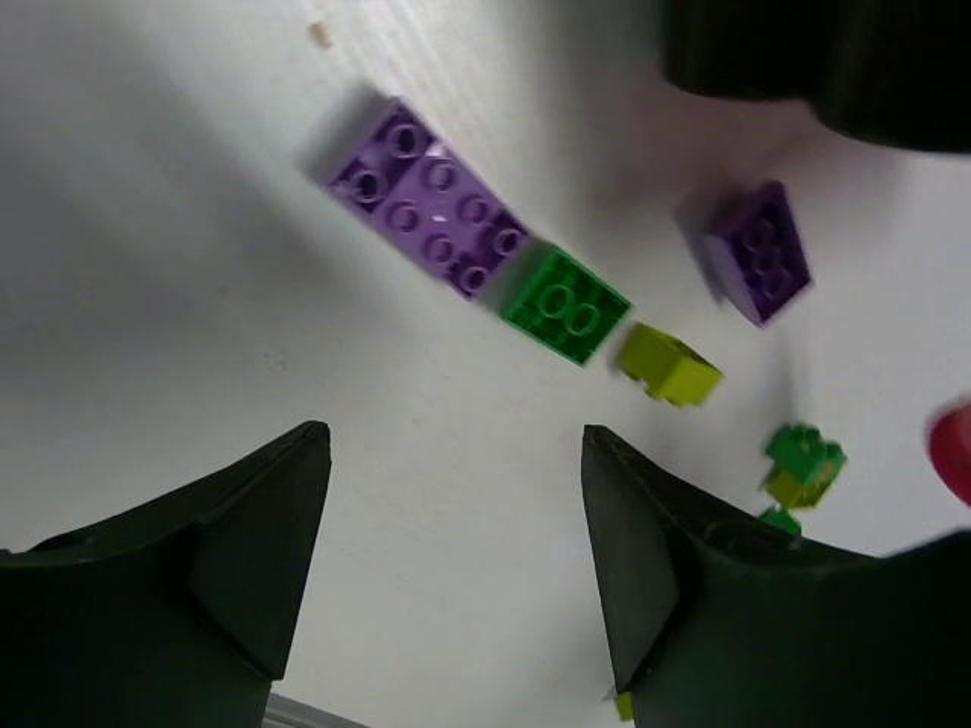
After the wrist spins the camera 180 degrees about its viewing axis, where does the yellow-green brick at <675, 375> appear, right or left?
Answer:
left
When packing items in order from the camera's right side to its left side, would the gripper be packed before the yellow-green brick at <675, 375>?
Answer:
no
